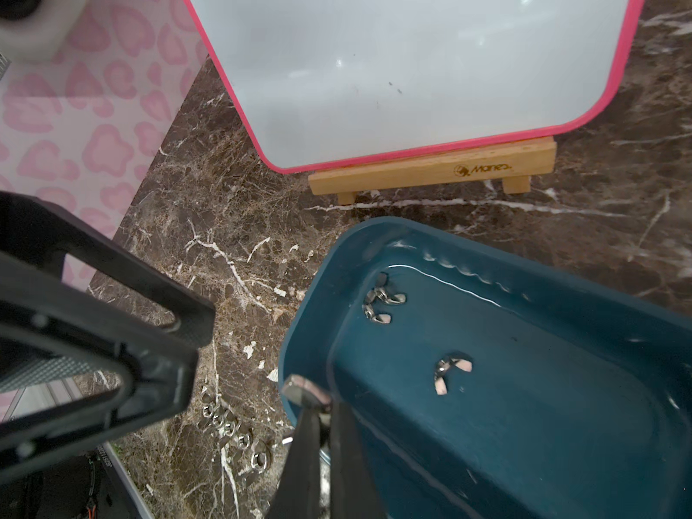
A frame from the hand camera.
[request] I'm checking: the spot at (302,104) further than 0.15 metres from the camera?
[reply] yes
